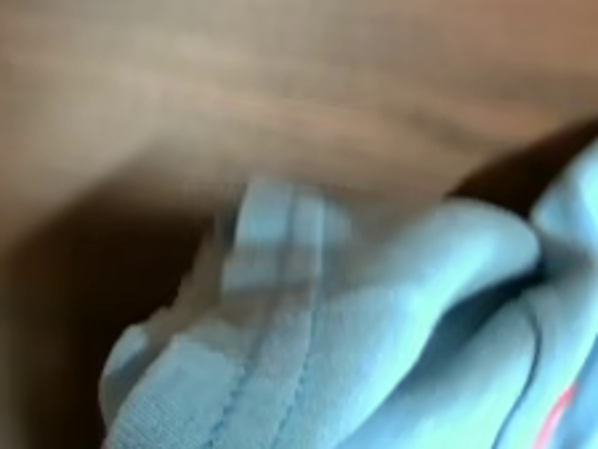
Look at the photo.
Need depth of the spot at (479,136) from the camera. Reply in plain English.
Its depth is about 26.8 cm.

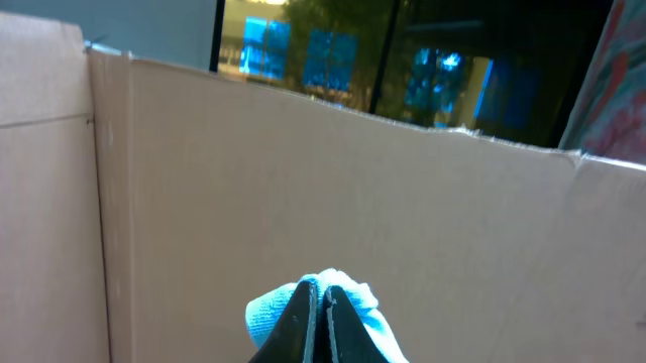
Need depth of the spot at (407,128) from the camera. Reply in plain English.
Its depth is about 43.8 cm.

